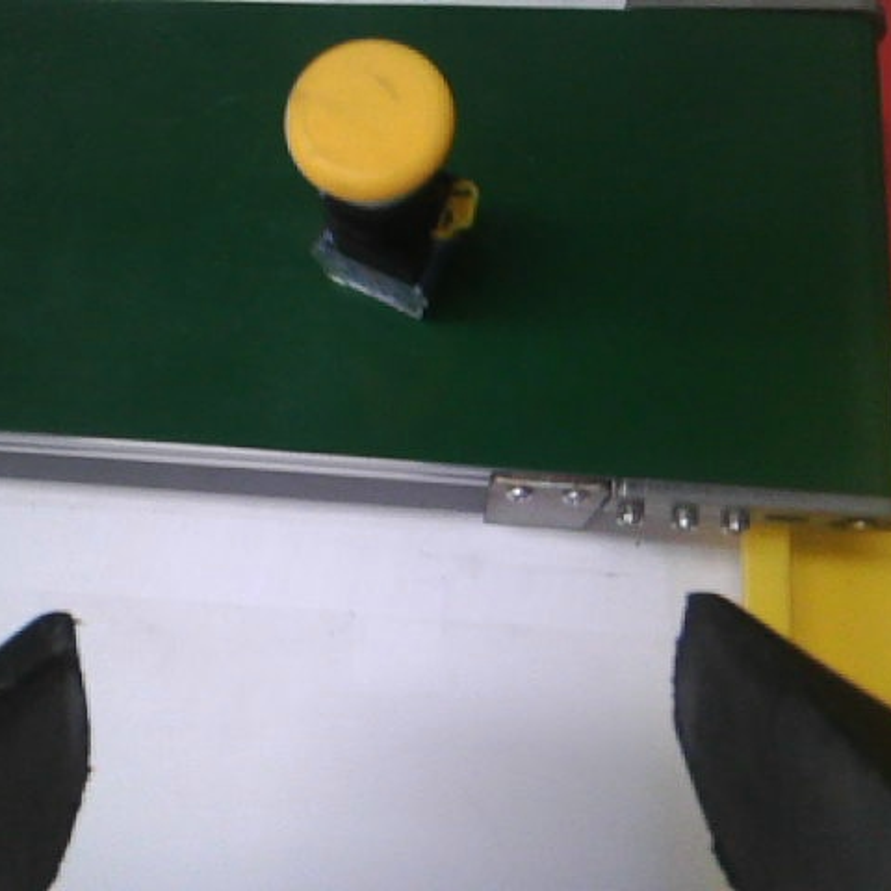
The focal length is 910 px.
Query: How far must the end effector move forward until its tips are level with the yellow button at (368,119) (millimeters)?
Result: Around 111 millimetres forward.
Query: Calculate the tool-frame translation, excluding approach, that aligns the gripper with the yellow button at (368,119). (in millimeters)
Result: The move is 5 millimetres left and 63 millimetres up.
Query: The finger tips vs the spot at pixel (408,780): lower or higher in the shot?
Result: In the shot, the finger tips appear higher than the spot at pixel (408,780).
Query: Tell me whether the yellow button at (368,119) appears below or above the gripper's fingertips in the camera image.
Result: The yellow button at (368,119) appears above the gripper's fingertips in the camera image.
